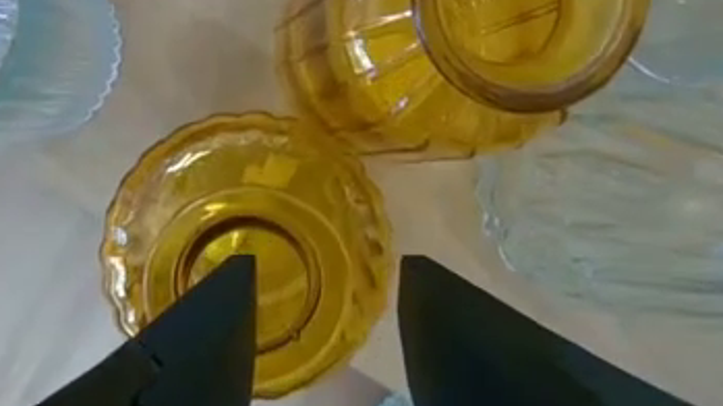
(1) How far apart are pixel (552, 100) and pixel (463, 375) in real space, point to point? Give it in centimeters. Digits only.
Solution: 4.6
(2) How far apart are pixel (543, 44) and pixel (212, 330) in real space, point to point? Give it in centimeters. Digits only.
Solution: 6.9
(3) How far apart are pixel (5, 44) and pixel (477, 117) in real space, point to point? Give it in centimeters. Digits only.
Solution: 8.4
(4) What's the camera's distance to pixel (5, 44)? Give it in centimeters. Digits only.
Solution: 11.1
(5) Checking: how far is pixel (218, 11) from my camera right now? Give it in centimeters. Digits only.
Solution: 19.9
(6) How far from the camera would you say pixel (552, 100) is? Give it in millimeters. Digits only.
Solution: 105
